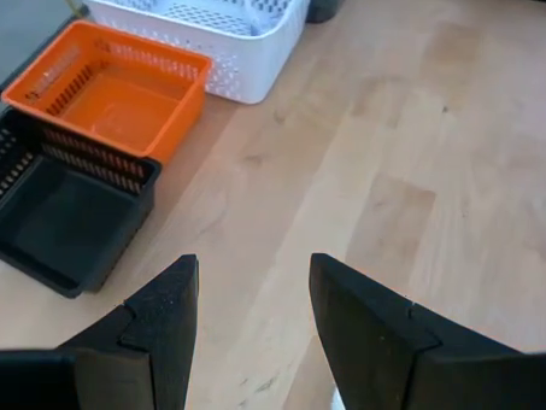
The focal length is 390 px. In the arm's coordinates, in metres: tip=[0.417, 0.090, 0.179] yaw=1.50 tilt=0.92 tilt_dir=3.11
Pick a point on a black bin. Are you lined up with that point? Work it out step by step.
Black bin: pixel (41, 195)
Where the gripper would land if lowered straight down: (244, 371)
Gap right in the image ≈ -0.174 m
Gap up in the image ≈ 0.145 m
Image right, in the arm's axes = (cos(yaw), sin(yaw)) = (cos(1.50), sin(1.50)) = (0.071, 0.997)
Image up, in the arm's axes = (-sin(yaw), cos(yaw)) = (-0.997, 0.071)
Move = gap right × image right + gap up × image up = -0.174 × (0.071, 0.997) + 0.145 × (-0.997, 0.071) = (-0.157, -0.163) m
Goal = tip + move = (0.417, 0.090) + (-0.157, -0.163) = (0.260, -0.073) m
Length of the move = √((-0.157)² + (-0.163)²) = 0.226 m
Lined up (within 0.02 m)? 0.226 ≥ 0.02, so no
